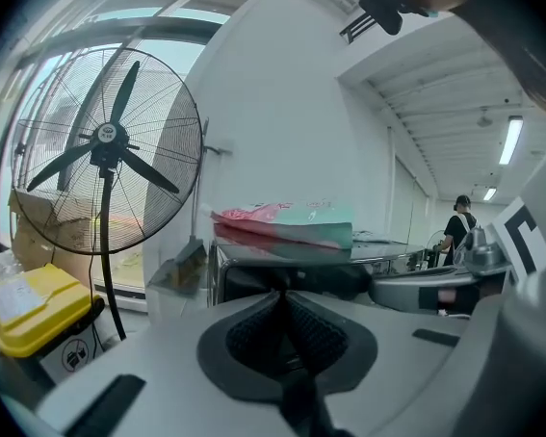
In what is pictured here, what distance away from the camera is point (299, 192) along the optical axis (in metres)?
0.950

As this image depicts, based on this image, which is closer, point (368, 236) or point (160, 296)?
point (368, 236)

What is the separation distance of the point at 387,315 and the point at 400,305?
0.055 meters

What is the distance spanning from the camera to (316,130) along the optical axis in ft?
3.193

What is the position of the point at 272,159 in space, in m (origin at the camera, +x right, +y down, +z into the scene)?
(-0.007, -0.359, 0.847)

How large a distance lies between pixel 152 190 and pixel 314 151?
1003 millimetres

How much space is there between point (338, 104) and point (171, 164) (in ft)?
4.604

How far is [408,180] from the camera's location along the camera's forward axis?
7.435 feet

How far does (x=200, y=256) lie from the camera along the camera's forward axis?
64.6 cm

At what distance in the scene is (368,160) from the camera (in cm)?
129.1

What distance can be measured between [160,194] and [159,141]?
0.834 feet

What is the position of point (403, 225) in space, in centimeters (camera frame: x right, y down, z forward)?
(258.2, 12.1, 226.9)

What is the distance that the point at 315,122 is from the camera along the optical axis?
96.4 cm

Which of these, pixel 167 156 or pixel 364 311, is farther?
pixel 167 156

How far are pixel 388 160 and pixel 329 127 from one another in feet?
3.827

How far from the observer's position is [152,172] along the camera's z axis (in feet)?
1.446

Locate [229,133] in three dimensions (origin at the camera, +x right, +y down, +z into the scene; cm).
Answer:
(-24.1, -47.2, 73.0)

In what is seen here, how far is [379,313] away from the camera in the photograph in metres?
0.060

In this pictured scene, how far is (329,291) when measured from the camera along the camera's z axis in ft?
0.407

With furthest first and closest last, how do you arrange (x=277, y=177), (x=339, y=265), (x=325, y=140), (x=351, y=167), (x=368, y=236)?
1. (x=351, y=167)
2. (x=325, y=140)
3. (x=277, y=177)
4. (x=368, y=236)
5. (x=339, y=265)

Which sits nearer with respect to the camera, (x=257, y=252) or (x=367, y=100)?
(x=257, y=252)

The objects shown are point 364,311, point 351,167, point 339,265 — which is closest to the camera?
point 364,311

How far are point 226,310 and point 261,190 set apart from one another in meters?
0.791
